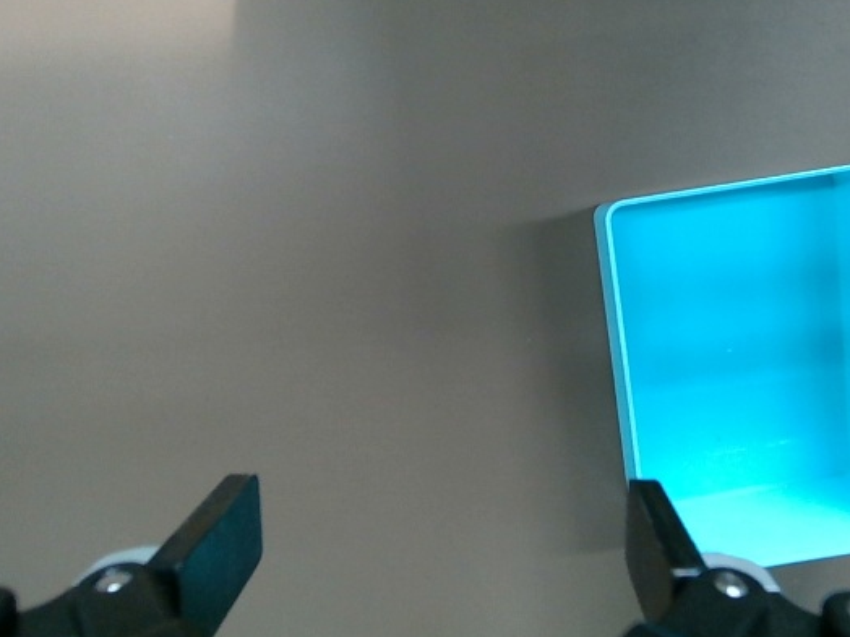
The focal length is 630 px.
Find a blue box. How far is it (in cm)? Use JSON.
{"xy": [766, 299], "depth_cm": 56.0}
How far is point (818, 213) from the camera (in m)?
0.550
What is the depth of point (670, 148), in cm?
53.7
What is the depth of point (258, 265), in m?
0.541
